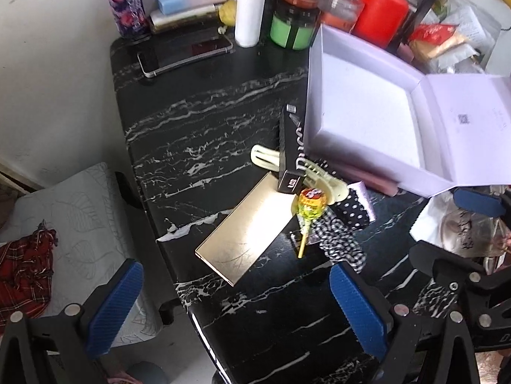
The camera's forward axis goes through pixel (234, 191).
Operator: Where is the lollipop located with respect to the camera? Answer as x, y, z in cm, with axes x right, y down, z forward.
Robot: (6.4, 0.8, 18.1)
